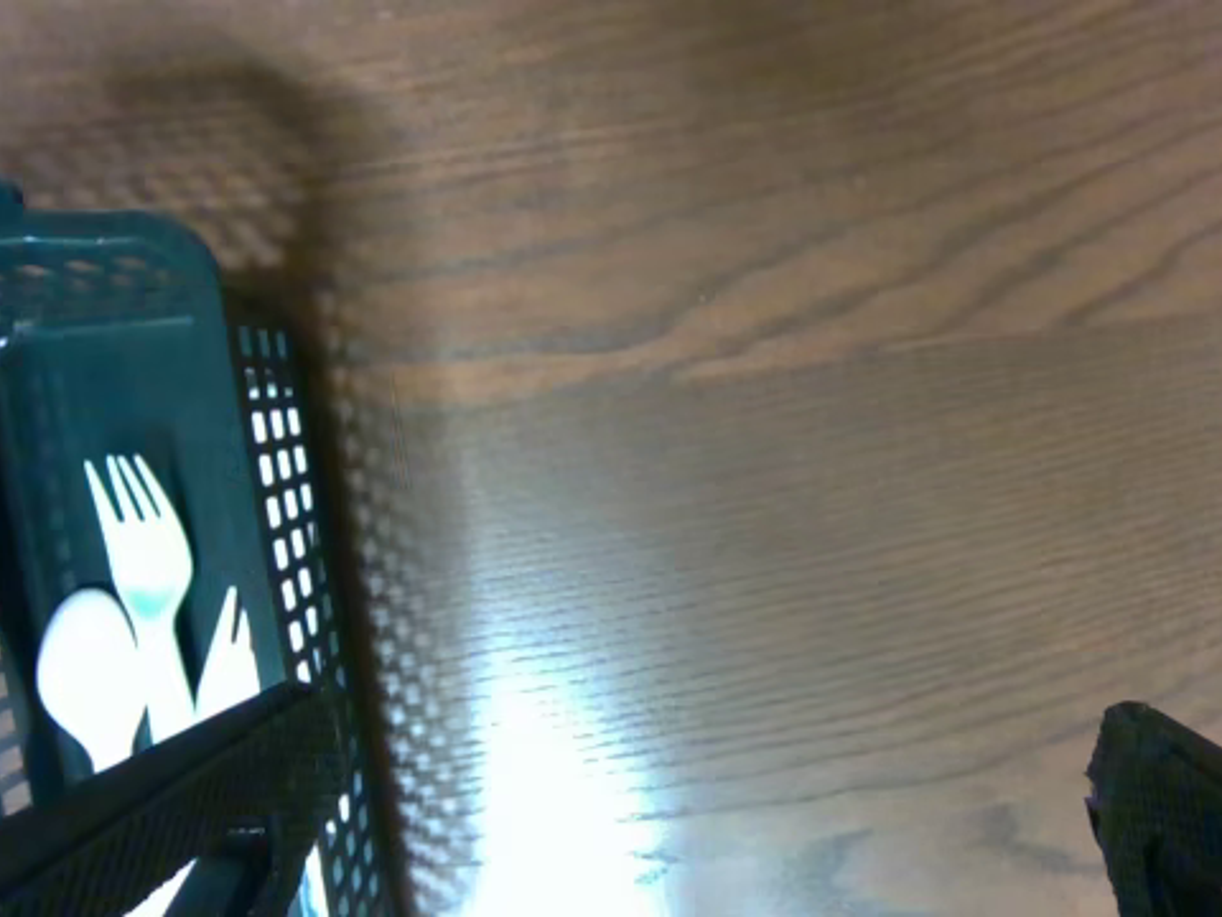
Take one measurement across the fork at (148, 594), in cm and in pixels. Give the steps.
Physical size ≈ 2.2 cm
Edge pixels: (122, 601), (189, 584)
Apparent size = √((189 - 122)² + (601 - 584)²) = 69 px
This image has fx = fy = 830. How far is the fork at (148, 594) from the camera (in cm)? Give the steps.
Depth = focal length × physical size / apparent size = 830 × 2.2 / 69 = 26.5 cm
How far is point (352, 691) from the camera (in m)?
0.293
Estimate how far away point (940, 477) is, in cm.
30.5
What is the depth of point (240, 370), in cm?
20.9
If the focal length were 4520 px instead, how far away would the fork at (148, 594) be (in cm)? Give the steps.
Depth = focal length × physical size / apparent size = 4520 × 2.2 / 69 = 144.1 cm
